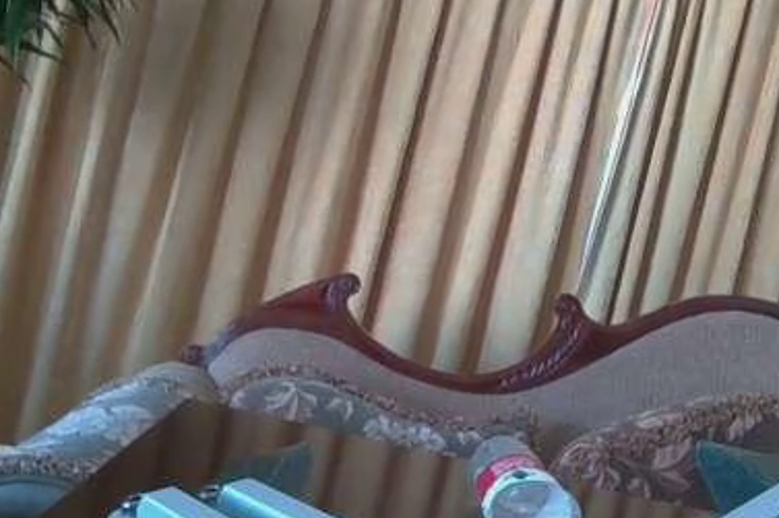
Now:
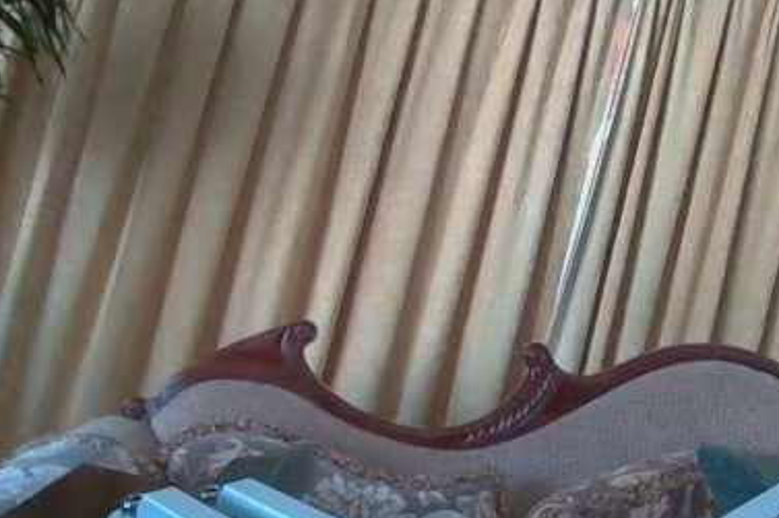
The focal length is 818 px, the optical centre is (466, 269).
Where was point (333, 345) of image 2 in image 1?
[372, 295]
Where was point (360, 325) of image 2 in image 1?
[397, 276]
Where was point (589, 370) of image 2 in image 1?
[617, 319]
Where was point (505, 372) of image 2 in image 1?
[535, 321]
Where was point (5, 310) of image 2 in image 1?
[64, 263]
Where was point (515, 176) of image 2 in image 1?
[546, 132]
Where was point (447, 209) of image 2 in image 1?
[480, 165]
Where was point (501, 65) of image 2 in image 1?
[532, 23]
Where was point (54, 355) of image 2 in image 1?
[111, 306]
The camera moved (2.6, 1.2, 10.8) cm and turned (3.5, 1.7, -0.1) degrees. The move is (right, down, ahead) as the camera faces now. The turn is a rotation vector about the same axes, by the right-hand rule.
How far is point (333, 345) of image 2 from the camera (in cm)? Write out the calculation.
Match in image 1: (372, 295)
Lens distortion: small
Without the rotation = (372, 295) rotated by (-3.5, -1.7, 0.1) degrees = (347, 345)
Shift in x = 347 - 333 = 14 px
Pixels from centre = 347 - 466 = -119 px
Depth = (focal length · move right - pixels from centre · move ahead) / shift = (818 · 2.6 - (-119) · 10.8) / 14 = (2126.8 - (-1285.2)) / 14 = 3412 / 14 = 243.7 cm
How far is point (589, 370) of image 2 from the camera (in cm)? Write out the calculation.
Match in image 1: (617, 319)
Lens distortion: small
Without the rotation = (617, 319) rotated by (-3.5, -1.7, 0.1) degrees = (593, 369)
Shift in x = 593 - 589 = 4 px, too small to triangulate
Estimated depth ≈ 255.3 cm
